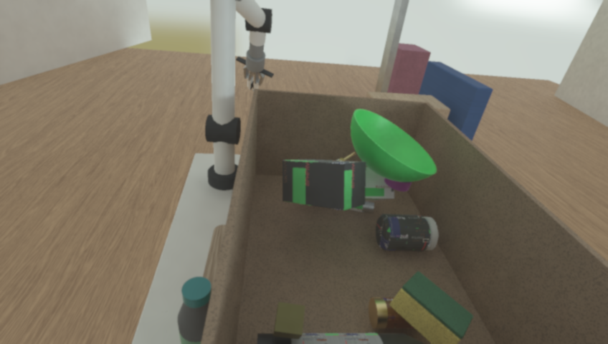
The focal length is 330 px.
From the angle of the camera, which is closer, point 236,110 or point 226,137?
point 226,137

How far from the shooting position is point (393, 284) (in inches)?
22.22

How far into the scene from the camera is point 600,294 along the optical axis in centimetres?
34.0

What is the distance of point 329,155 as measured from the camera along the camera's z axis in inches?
31.56

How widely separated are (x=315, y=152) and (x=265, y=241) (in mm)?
271

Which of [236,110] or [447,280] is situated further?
[236,110]

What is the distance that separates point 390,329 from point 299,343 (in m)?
0.179

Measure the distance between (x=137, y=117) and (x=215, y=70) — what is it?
2.154 meters

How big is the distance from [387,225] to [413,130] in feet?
0.951

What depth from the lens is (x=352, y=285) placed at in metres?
0.553

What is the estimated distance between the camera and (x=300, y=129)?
760mm

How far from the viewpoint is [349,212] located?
0.724 meters

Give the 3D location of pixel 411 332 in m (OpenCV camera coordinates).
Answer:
(0.162, 0.241, 0.490)

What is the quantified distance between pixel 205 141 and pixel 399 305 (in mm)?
2033

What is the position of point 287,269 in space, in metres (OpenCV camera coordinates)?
(-0.028, 0.171, 0.567)

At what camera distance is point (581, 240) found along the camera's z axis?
1.210 feet

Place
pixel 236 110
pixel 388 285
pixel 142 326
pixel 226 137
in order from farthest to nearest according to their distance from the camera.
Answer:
pixel 236 110, pixel 226 137, pixel 388 285, pixel 142 326

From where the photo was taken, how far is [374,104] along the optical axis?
739 mm

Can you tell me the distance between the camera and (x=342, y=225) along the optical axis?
26.93 inches

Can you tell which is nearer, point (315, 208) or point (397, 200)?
point (315, 208)

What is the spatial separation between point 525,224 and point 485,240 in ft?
0.290

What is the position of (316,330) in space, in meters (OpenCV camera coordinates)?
(0.018, 0.232, 0.477)

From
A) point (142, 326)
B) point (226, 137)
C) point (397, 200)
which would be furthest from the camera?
point (397, 200)
